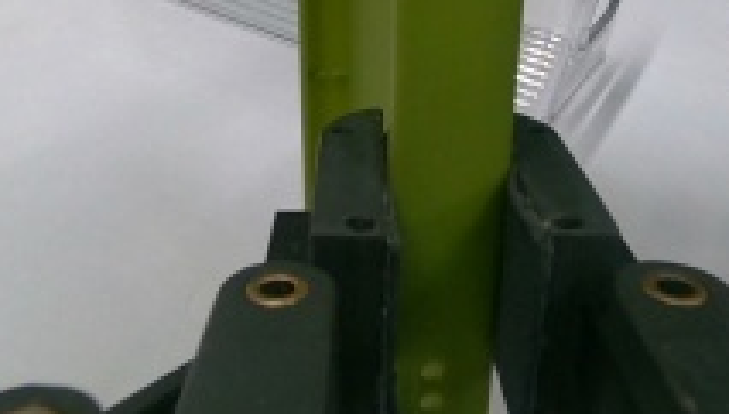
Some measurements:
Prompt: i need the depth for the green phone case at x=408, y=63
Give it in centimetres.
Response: The camera is 7.0 cm from the green phone case at x=408, y=63.

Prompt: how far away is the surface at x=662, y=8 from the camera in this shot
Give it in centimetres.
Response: The camera is 41.5 cm from the surface at x=662, y=8.

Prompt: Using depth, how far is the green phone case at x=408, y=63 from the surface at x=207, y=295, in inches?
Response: About 6.0 in, straight-line.

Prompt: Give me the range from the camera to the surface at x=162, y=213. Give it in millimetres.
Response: The depth is 234 mm.

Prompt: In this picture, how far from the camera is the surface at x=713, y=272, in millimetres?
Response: Close to 240 mm.

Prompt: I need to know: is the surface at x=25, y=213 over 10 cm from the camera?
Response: Yes.

